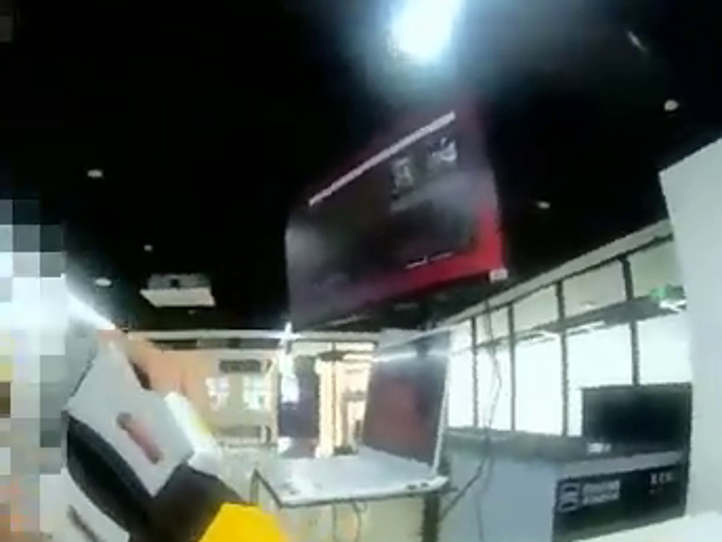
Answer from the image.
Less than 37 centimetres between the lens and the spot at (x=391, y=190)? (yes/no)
No.

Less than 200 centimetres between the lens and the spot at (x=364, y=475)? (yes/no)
Yes.

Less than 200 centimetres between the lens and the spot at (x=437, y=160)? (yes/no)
Yes.

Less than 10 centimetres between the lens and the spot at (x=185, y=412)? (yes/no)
No.

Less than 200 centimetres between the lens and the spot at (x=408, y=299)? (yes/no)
Yes.

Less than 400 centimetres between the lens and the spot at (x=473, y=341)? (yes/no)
No.

